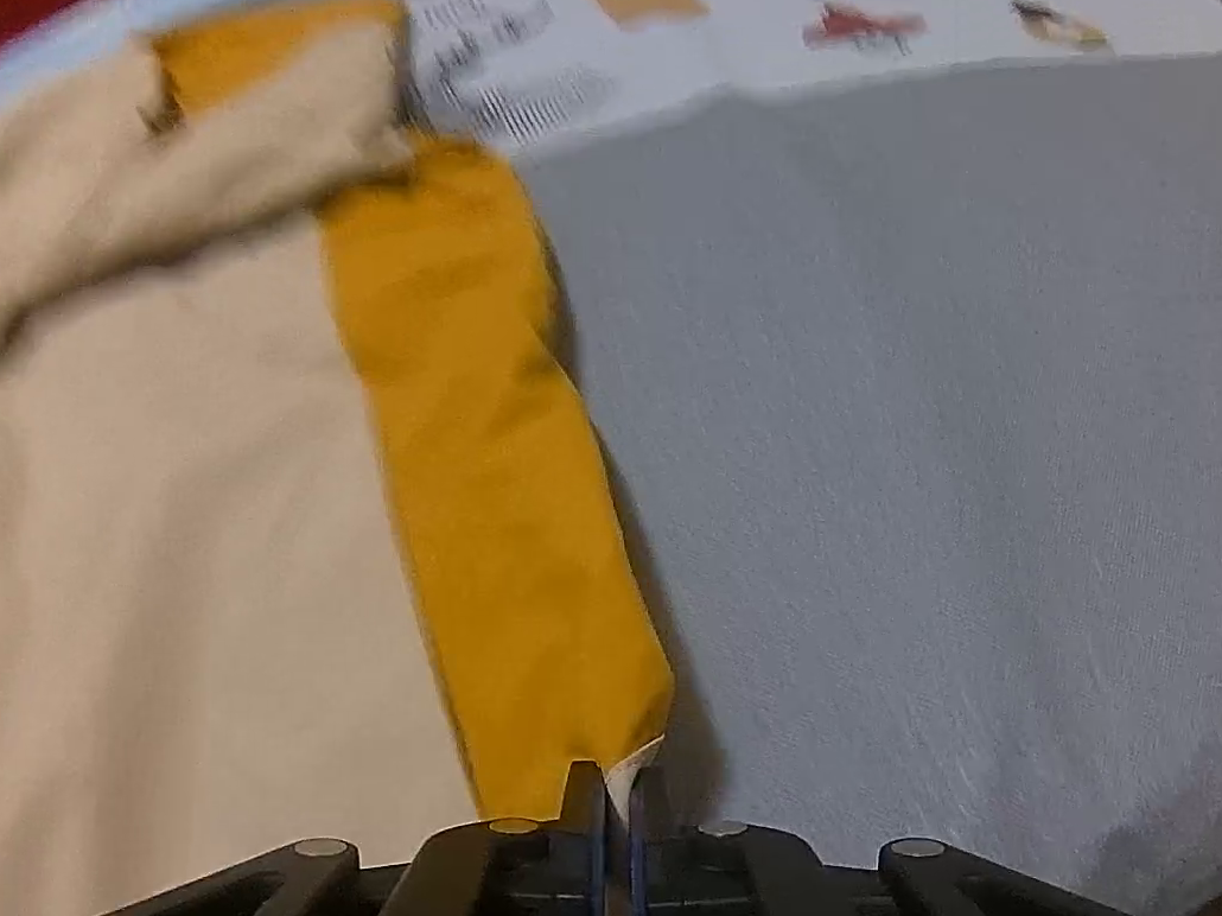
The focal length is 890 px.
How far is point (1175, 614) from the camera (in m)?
0.208
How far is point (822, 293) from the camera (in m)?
0.292
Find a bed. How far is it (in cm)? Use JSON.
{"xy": [1042, 399], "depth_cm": 25.4}
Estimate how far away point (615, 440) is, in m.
0.264
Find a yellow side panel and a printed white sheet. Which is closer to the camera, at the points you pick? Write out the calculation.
Yellow side panel: at (498, 491), depth ≈ 24.5 cm
Printed white sheet: at (807, 19), depth ≈ 43.3 cm
Compare the depths: 24.5 < 43.3
Closer: yellow side panel
